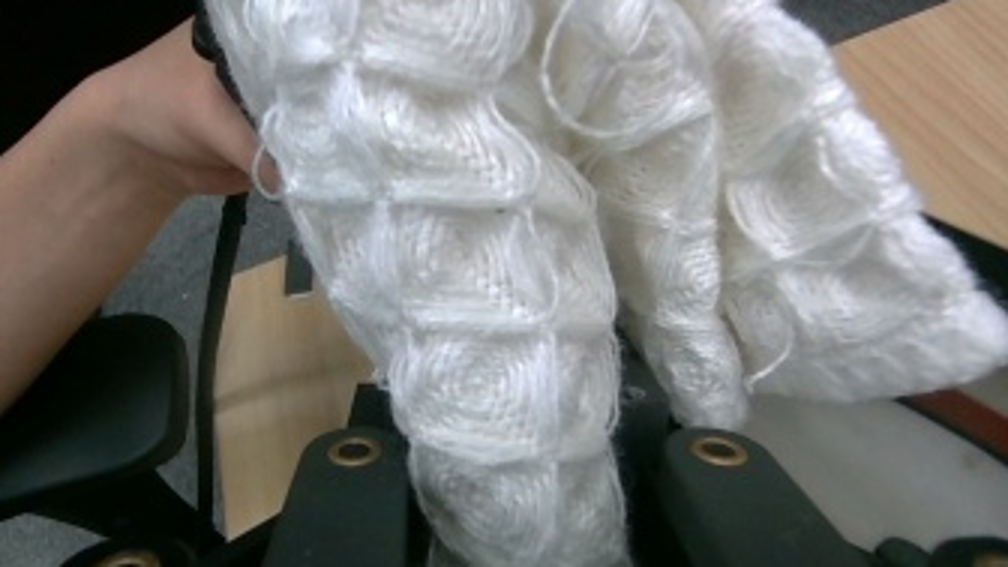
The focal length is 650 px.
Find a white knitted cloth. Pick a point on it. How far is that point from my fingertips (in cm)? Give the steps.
Where the fingertips would meet: at (496, 353), depth ≈ 11.2 cm
White knitted cloth: at (550, 115), depth ≈ 7.3 cm
Forward = object depth - fingertip depth = 7.3 - 11.2 = -3.9 cm
Right of the fingertips ≈ 0.3 cm
Down from the fingertips ≈ -2.9 cm
Total distance = sqrt(forward^2 + right^2 + down^2) = sqrt((-3.9)^2 + 0.3^2 + (-2.9)^2) = 4.9 cm
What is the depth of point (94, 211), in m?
0.261
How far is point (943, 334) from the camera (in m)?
0.077
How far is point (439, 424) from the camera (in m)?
0.070
